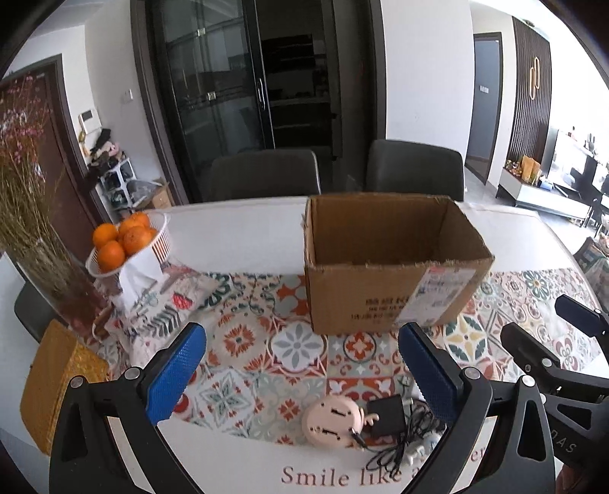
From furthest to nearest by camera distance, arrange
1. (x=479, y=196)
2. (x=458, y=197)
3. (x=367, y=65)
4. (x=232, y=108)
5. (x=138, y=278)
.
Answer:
(x=479, y=196) > (x=232, y=108) > (x=367, y=65) > (x=458, y=197) > (x=138, y=278)

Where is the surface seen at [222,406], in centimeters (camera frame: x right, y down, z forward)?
(-11.0, 20.7, 26.6)

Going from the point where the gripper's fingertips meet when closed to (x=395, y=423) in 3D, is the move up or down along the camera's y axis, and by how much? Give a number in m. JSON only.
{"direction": "down", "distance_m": 0.159}

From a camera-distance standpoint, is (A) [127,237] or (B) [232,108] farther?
(B) [232,108]

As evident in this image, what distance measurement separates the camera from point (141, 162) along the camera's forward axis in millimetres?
1408

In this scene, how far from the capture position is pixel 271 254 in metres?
0.489

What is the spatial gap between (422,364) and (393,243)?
1.090 feet

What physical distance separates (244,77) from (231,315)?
1.447 metres

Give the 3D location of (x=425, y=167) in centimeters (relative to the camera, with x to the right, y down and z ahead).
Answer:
(44.1, -32.7, 70.6)

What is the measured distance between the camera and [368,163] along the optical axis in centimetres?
76.7

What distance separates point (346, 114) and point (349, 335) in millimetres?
1500

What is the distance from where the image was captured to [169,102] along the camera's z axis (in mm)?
1180

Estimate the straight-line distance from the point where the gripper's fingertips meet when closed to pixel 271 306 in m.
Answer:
0.268

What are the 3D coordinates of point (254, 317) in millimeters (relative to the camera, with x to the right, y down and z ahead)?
(-79, 99, 376)

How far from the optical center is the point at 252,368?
12.19 inches

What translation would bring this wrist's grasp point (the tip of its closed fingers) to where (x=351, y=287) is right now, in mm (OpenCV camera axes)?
(55, -3, 121)

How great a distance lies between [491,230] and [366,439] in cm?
59.2

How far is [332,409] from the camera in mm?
229

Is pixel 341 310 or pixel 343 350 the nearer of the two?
pixel 341 310

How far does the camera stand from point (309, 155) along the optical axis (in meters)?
0.647

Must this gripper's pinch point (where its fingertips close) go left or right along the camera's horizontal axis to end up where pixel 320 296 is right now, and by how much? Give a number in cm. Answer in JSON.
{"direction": "right", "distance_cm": 2.1}

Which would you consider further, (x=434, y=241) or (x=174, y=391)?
(x=434, y=241)

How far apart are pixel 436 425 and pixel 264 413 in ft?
0.744

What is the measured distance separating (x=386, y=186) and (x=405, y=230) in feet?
1.528

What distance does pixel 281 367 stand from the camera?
12.17 inches

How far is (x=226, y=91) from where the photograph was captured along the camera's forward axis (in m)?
1.172

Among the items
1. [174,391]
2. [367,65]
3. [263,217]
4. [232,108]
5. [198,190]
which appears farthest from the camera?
[198,190]
